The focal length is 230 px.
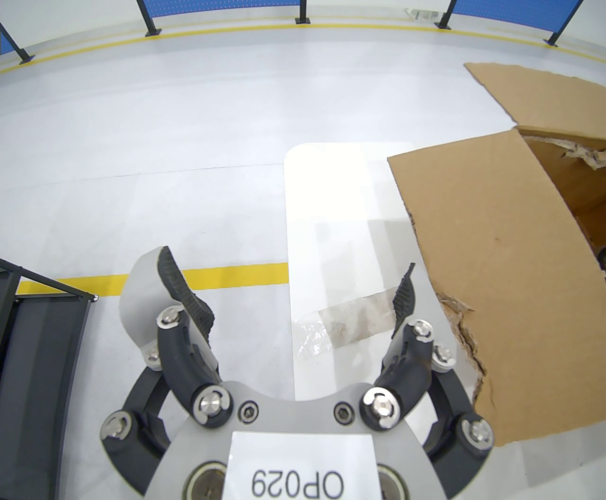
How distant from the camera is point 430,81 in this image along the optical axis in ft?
5.457

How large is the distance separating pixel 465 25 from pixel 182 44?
2.947 meters

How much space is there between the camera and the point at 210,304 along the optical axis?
0.930 meters

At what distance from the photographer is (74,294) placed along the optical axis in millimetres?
862

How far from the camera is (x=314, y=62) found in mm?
1729

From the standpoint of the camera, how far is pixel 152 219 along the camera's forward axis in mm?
1092

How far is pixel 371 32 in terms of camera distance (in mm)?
1991

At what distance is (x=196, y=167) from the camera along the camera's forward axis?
1240mm

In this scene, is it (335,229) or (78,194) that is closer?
(335,229)

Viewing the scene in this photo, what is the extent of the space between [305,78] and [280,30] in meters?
0.883

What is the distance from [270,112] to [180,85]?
29.89 inches

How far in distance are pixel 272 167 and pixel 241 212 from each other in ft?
1.103

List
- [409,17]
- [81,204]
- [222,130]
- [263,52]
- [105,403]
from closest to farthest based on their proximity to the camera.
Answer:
[105,403], [81,204], [222,130], [263,52], [409,17]

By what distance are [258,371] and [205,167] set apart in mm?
1067

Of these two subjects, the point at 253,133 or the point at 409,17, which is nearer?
the point at 253,133

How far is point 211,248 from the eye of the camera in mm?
1035

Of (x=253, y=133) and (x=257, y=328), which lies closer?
(x=257, y=328)

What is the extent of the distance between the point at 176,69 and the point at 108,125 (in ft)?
2.391

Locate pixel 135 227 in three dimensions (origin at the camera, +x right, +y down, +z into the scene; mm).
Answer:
(-770, -140, 1073)

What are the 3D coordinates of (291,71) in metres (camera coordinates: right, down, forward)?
(-0.019, -1.408, 1.665)

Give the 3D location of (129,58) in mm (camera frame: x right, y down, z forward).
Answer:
(-1414, -1691, 1773)

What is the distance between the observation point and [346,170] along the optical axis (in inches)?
15.98

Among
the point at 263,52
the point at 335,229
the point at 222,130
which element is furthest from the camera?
the point at 263,52
